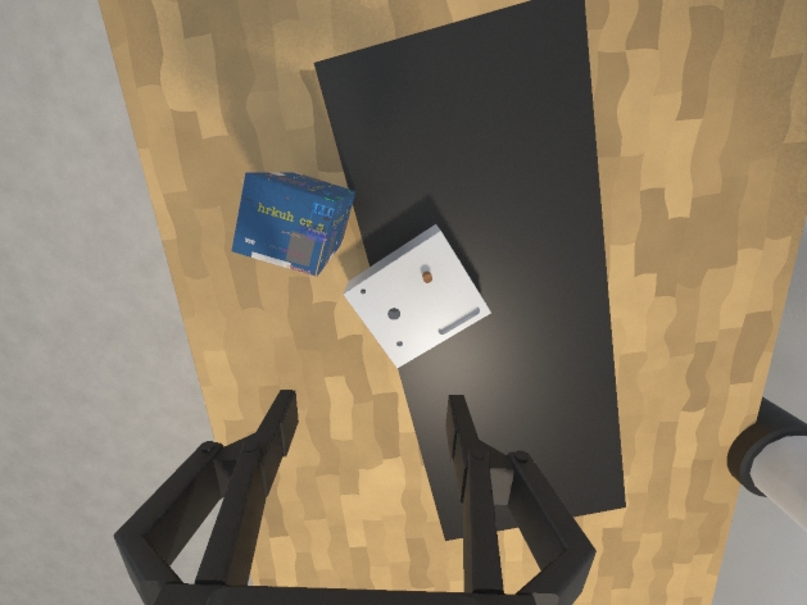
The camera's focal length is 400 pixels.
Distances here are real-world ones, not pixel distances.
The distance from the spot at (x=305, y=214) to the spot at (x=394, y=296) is 120 millimeters.
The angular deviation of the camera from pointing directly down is 18 degrees.
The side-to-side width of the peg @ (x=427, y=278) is 8 millimeters.
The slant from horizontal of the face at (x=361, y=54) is 2 degrees.
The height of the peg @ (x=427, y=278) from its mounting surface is 10 millimeters.
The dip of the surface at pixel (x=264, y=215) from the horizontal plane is 0 degrees.
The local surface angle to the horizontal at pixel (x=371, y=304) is 0 degrees.
